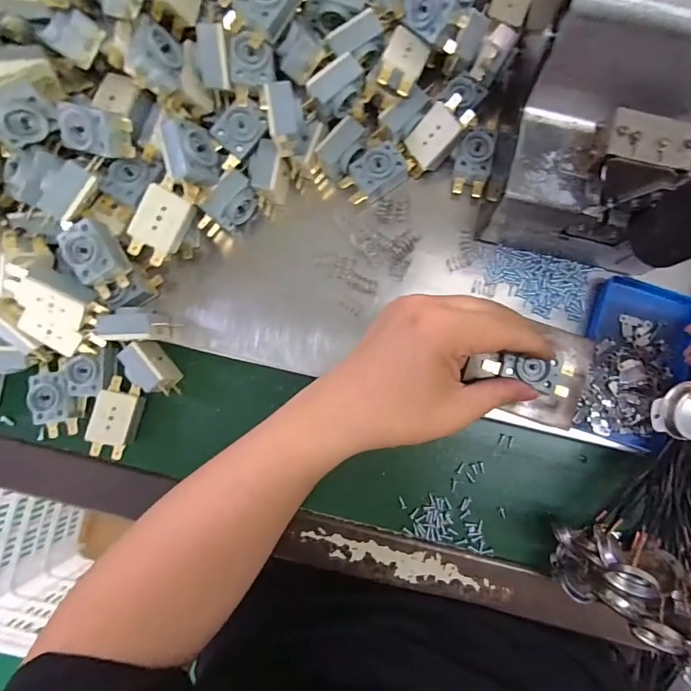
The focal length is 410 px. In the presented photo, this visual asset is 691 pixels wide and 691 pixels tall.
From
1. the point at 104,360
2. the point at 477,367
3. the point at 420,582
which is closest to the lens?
the point at 477,367

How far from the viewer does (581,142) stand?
0.216 m

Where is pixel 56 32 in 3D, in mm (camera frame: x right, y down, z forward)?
(-170, -188, 272)

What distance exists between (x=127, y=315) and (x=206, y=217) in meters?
0.087

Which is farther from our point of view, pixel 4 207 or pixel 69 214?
pixel 4 207

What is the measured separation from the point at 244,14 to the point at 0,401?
338mm

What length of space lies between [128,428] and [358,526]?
0.613ft

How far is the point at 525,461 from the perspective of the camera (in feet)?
0.989

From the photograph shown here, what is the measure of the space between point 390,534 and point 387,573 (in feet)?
0.092

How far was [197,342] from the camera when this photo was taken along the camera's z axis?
0.320 meters

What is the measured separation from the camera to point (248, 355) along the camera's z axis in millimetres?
315

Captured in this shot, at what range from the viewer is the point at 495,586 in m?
0.295

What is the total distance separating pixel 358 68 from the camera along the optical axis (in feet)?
0.902

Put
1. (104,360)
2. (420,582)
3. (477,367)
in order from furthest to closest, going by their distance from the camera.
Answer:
(104,360), (420,582), (477,367)

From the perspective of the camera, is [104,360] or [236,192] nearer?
[236,192]

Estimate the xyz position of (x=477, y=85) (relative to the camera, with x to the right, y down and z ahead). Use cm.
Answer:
(9.9, -19.2, 29.2)

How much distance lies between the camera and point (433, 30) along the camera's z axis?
26.9 cm

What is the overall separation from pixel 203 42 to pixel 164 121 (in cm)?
5.7

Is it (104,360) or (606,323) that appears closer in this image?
(606,323)

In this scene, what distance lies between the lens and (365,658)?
260mm

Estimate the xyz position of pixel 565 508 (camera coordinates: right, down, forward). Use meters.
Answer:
(0.173, 0.128, 0.297)

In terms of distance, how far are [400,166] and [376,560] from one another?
29.5 centimetres

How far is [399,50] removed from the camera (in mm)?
273
